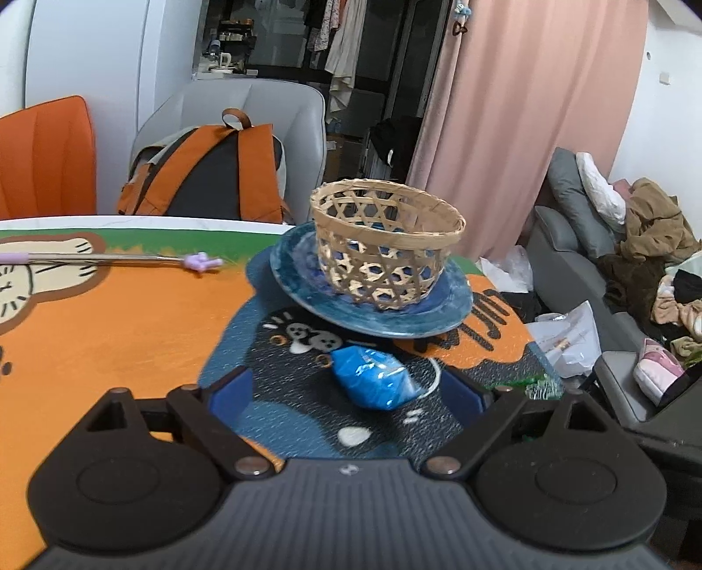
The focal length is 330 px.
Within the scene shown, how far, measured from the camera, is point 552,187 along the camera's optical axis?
1534 millimetres

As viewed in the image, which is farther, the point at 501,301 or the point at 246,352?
the point at 501,301

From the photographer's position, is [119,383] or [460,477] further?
[119,383]

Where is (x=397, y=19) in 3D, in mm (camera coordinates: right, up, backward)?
(446, 2490, -2175)

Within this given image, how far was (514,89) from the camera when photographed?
116.1 cm

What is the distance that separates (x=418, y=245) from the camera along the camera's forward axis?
7.42 inches

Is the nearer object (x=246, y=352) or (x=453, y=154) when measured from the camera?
(x=246, y=352)

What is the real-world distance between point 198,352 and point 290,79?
300.3 centimetres

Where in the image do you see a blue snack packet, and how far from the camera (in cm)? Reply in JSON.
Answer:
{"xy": [371, 384], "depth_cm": 16.5}

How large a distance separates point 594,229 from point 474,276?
159.1 cm

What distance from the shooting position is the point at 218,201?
0.515 m

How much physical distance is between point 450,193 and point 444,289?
4.414 feet

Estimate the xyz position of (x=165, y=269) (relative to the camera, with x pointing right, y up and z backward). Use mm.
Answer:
(-158, 21, -252)

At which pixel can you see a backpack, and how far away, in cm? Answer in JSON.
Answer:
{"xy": [205, 175], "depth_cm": 52.3}

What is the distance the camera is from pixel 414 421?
7.12 inches

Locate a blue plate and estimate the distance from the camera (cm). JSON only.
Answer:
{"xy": [395, 319], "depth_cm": 20.5}

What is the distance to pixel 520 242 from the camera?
1752 mm

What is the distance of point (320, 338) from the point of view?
0.734ft

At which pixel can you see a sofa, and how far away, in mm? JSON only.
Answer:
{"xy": [566, 236], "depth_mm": 1437}

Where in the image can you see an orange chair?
[44,158]

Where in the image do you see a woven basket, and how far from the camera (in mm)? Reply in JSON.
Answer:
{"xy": [386, 245], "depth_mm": 188}

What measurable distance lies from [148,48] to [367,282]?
3.075 ft

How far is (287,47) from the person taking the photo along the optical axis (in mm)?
2291
